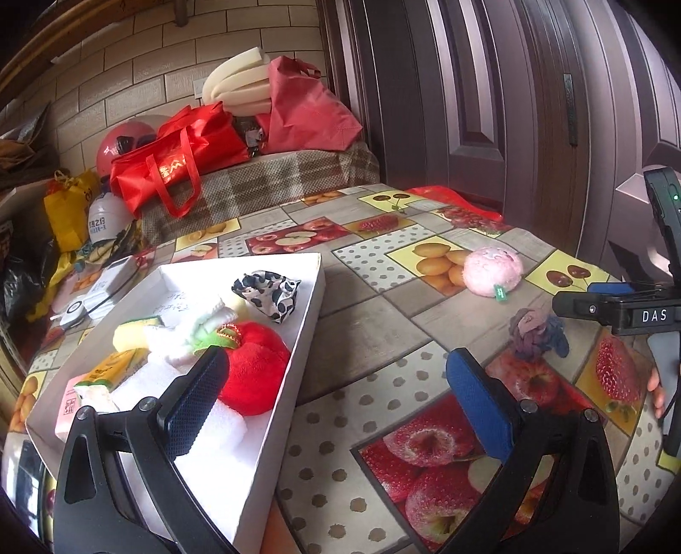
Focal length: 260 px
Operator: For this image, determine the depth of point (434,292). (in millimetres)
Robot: ~268 mm
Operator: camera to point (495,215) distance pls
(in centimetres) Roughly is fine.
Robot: ~63 cm
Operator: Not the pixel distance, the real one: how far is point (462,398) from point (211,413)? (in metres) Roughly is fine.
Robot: ~0.13 m
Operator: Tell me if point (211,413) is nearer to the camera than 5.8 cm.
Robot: no
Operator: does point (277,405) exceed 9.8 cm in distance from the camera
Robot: yes
